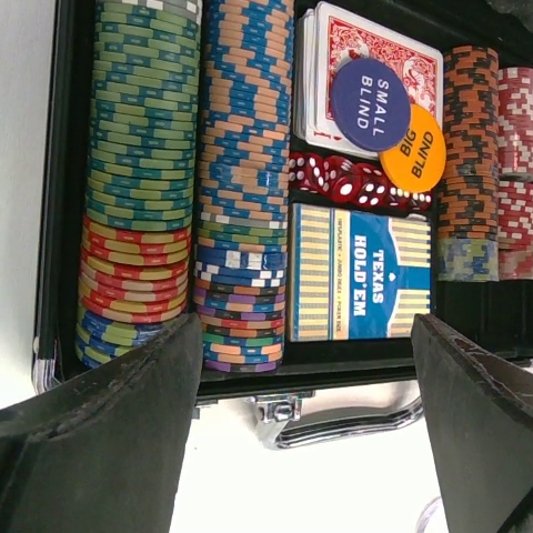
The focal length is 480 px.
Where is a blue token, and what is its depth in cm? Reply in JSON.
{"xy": [370, 102], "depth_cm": 24.4}
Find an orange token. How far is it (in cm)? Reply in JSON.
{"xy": [415, 160], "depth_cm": 26.3}
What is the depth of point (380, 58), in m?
0.26
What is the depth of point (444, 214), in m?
0.28
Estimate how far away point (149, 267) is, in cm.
17.3
